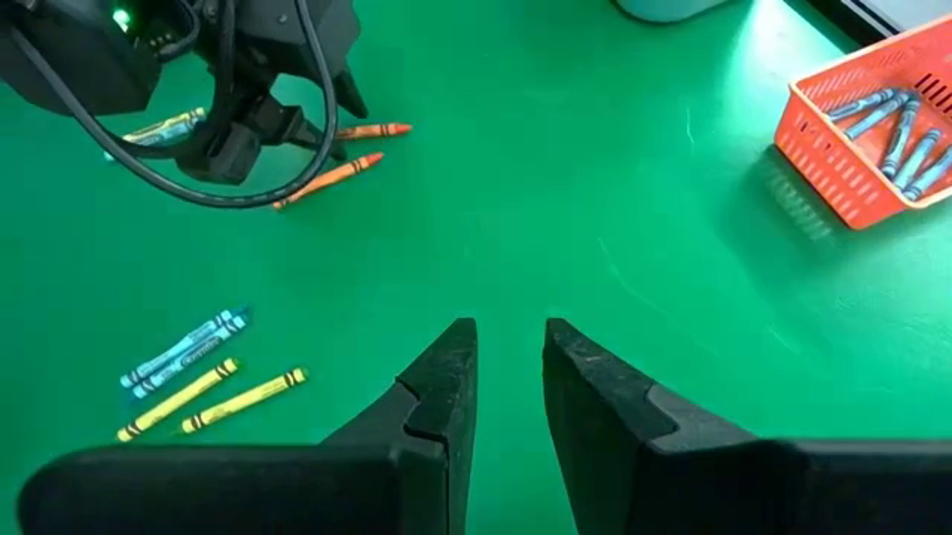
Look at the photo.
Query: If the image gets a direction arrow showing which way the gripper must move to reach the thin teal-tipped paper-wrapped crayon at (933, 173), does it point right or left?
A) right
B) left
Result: A) right
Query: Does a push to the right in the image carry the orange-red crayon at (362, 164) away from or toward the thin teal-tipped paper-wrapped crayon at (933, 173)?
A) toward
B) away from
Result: A) toward
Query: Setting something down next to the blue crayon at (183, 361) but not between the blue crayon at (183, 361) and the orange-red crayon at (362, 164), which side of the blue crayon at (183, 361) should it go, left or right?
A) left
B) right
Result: A) left
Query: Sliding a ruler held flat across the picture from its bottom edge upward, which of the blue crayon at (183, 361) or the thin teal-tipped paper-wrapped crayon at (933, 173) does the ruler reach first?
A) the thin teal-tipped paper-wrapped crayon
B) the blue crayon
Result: B) the blue crayon
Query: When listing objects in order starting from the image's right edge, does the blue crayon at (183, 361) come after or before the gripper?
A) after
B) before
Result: A) after
